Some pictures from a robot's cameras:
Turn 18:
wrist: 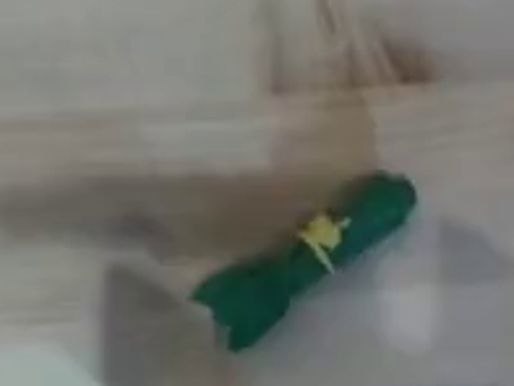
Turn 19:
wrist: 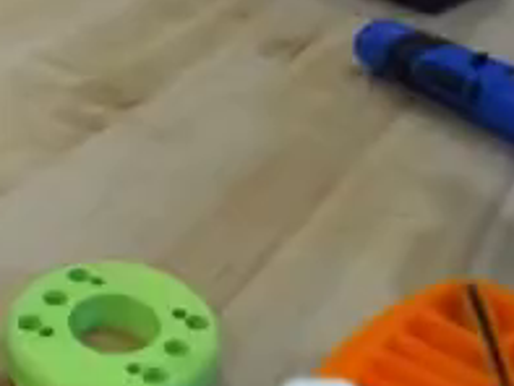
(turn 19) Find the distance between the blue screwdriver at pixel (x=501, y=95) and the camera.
Around 613 mm
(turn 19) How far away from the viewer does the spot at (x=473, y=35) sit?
Around 796 mm
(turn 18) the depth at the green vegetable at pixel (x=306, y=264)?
Around 408 mm
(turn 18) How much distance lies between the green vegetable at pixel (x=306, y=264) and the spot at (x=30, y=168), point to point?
Around 129 mm
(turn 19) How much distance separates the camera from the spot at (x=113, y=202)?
Around 504 mm
